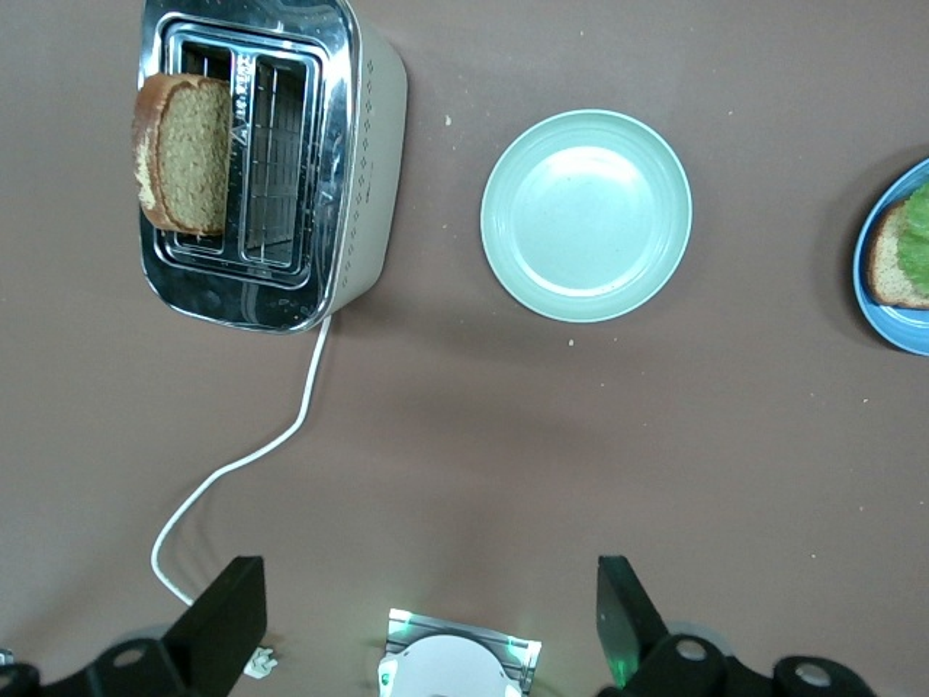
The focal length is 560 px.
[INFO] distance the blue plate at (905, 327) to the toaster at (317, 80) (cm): 58.0
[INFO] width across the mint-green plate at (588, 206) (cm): 19.9
